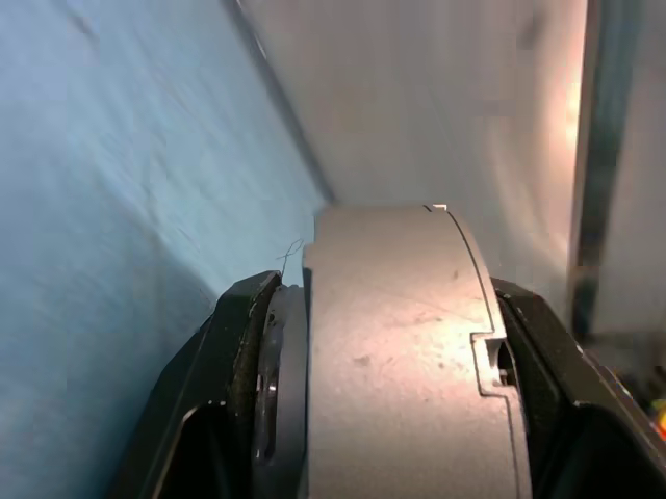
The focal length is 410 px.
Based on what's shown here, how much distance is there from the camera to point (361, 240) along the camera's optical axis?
76mm

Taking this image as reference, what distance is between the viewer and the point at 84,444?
0.213 ft

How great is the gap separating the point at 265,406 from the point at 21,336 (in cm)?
3.9

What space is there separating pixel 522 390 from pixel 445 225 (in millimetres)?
32

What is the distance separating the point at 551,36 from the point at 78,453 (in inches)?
22.71

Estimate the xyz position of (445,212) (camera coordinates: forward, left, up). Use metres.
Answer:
(0.083, -0.023, 0.009)

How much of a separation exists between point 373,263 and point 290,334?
0.80 inches

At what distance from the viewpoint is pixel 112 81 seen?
12.4 cm

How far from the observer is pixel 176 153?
14.5 centimetres

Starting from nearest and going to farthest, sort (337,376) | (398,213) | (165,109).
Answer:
(337,376), (398,213), (165,109)

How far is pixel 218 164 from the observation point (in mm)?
186

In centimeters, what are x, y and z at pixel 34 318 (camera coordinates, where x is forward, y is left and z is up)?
(6.6, 4.8, -1.0)

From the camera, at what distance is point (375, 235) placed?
0.077 meters

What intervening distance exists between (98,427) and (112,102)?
0.092m

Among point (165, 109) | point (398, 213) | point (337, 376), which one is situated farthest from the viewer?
point (165, 109)

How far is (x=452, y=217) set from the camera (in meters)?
0.081

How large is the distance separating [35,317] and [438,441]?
0.216 feet

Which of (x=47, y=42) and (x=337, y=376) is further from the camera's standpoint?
(x=47, y=42)

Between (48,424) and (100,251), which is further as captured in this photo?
(100,251)

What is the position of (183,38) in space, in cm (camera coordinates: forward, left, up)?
(22.2, 8.1, 11.9)

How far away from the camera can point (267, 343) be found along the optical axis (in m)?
0.076

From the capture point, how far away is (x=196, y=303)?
11.5cm
